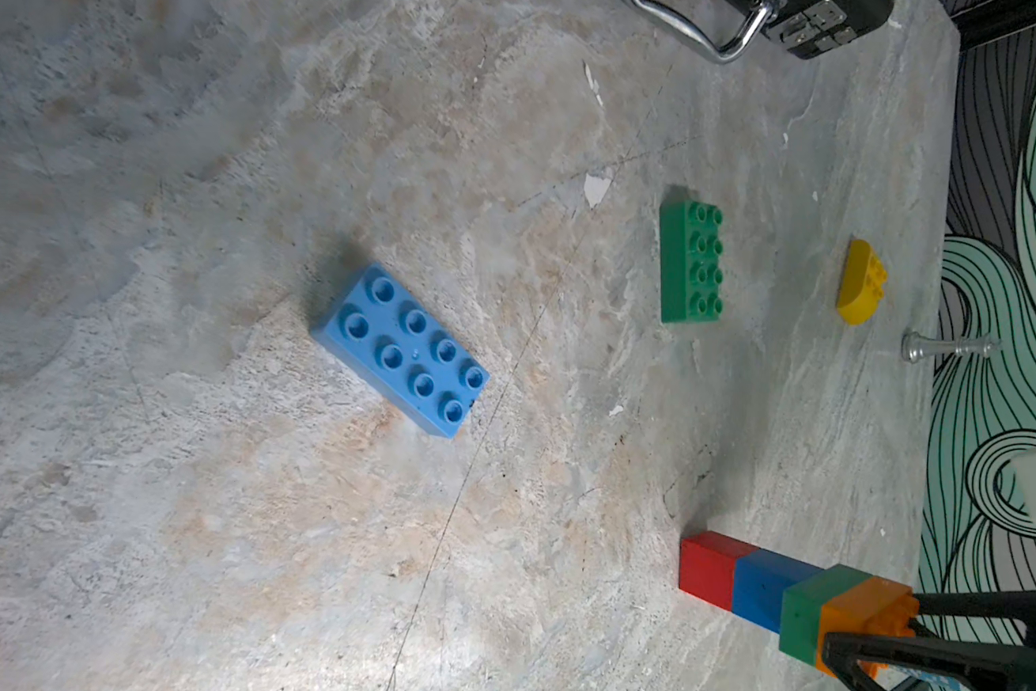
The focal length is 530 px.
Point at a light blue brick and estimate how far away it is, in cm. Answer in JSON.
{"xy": [377, 329], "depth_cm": 19.6}
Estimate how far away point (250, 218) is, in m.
0.187
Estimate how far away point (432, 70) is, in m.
0.224
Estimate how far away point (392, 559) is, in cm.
22.7
